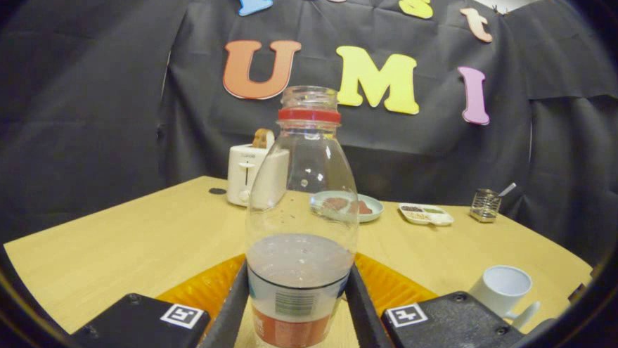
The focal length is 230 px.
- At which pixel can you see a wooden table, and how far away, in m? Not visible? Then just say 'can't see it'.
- x=121, y=242, 0.288 metres
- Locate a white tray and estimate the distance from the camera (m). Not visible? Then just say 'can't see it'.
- x=425, y=214, 0.596 metres
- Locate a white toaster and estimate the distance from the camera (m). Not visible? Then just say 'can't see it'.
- x=247, y=175, 0.547 metres
